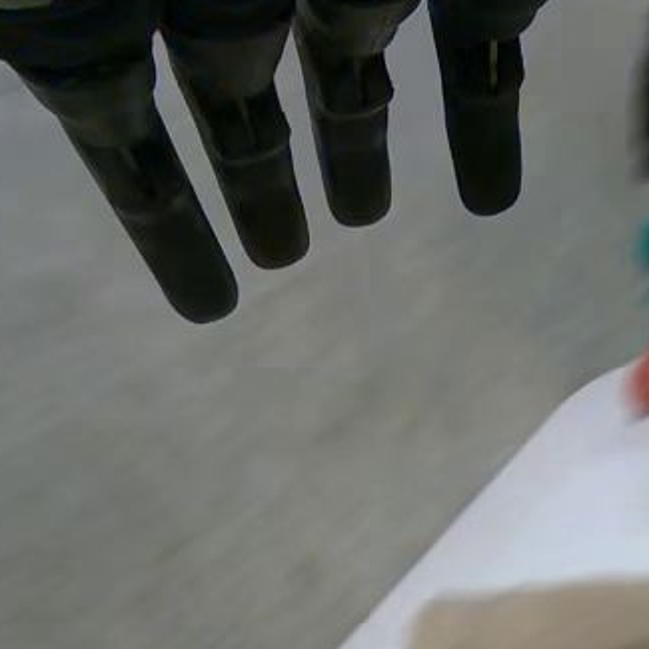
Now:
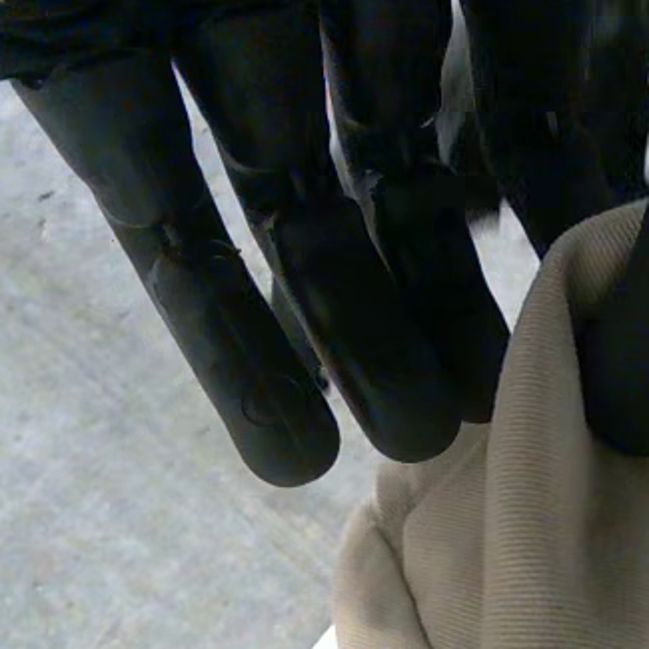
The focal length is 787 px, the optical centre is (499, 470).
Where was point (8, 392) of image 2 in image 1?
out of view
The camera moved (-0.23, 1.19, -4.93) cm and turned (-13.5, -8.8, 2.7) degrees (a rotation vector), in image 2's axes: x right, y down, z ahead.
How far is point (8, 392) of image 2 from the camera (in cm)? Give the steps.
Same point in image 1: out of view, so can't triangulate
Depth by eye ≈ 62.1 cm
